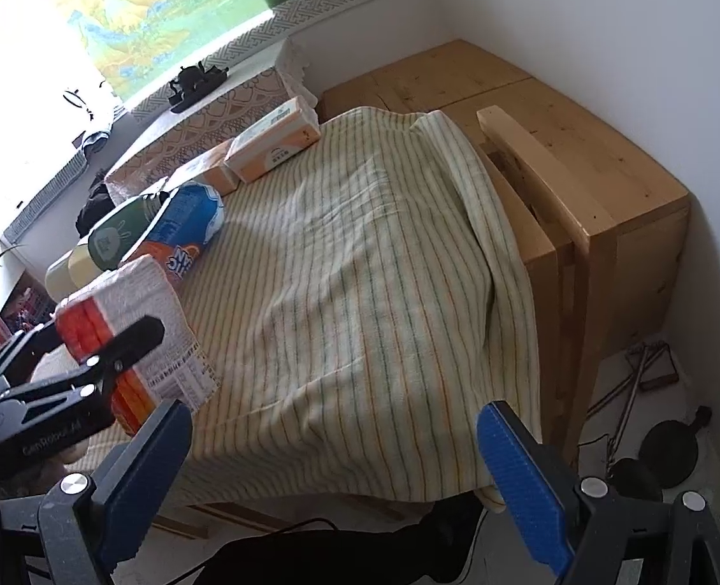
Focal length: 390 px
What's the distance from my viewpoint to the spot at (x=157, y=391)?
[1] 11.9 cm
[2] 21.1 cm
2
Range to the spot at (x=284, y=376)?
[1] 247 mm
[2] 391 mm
1
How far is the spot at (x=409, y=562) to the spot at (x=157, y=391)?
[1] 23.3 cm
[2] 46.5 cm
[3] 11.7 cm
2
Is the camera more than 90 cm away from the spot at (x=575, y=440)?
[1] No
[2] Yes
1
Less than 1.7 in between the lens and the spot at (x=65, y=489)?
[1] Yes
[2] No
2
